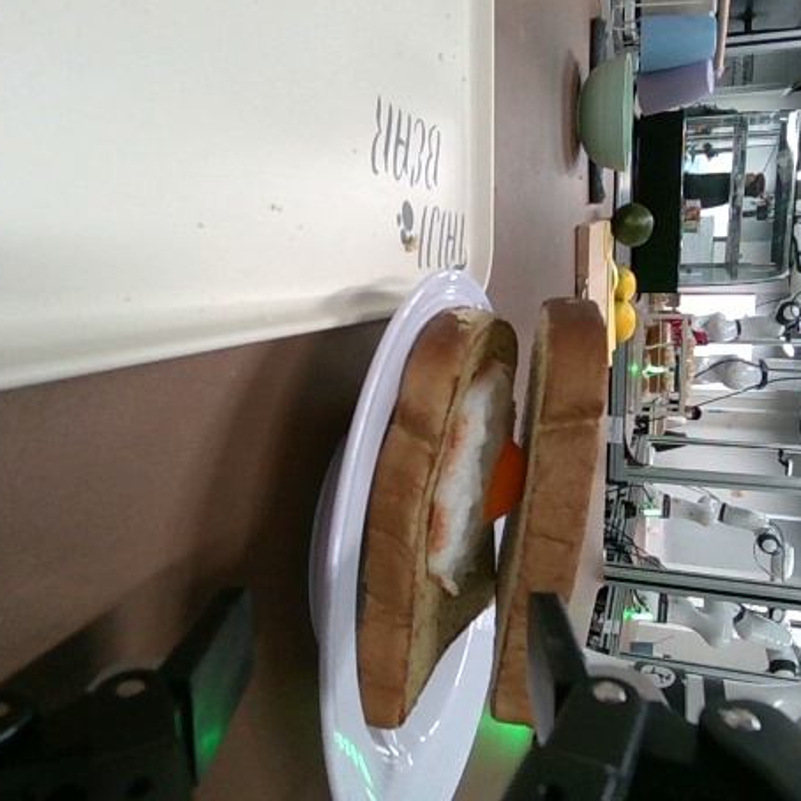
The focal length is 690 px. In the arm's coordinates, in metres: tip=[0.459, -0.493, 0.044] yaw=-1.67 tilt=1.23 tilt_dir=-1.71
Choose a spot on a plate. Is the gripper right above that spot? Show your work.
Plate: pixel (334, 537)
Going straight down, the gripper lands at: (326, 633)
Offset right in the picture ≈ 0.006 m
Offset up in the picture ≈ 0.023 m
Picture right, in the arm's axes = (cos(yaw), sin(yaw)) = (cos(-1.67), sin(-1.67)) = (-0.099, -0.995)
Picture up, in the arm's axes = (-sin(yaw), cos(yaw)) = (0.995, -0.099)
Move = offset right × picture right + offset up × picture up = 0.006 × (-0.099, -0.995) + 0.023 × (0.995, -0.099) = (0.022, -0.008) m
New position = tip + move = (0.459, -0.493) + (0.022, -0.008) = (0.481, -0.501) m
Length of the move = √(0.022² + (-0.008)²) = 0.023 m
Lined up (within 0.02 m)? 0.023 ≥ 0.02, so no
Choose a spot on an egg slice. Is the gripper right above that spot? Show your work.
Egg slice: pixel (464, 479)
Going straight down, the gripper lands at: (326, 633)
Offset right in the picture ≈ 0.082 m
Offset up in the picture ≈ 0.019 m
Picture right, in the arm's axes = (cos(yaw), sin(yaw)) = (cos(-1.67), sin(-1.67)) = (-0.099, -0.995)
Picture up, in the arm's axes = (-sin(yaw), cos(yaw)) = (0.995, -0.099)
Move = offset right × picture right + offset up × picture up = 0.082 × (-0.099, -0.995) + 0.019 × (0.995, -0.099) = (0.011, -0.083) m
New position = tip + move = (0.459, -0.493) + (0.011, -0.083) = (0.470, -0.576) m
Length of the move = √(0.011² + (-0.083)²) = 0.084 m
Lined up (within 0.02 m)? 0.084 ≥ 0.02, so no
